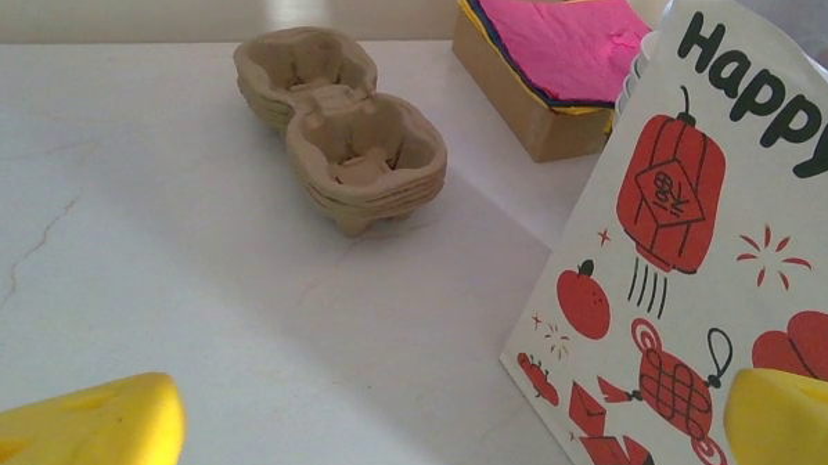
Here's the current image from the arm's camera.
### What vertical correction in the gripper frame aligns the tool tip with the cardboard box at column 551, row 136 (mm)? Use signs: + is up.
-92

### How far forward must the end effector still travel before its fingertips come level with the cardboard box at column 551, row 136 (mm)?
400

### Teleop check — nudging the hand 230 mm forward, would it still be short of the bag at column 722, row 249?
nope

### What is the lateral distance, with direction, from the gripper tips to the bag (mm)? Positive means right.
+96

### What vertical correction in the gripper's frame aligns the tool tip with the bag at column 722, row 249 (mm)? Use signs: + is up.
-27

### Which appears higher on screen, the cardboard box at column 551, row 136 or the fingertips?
the cardboard box at column 551, row 136

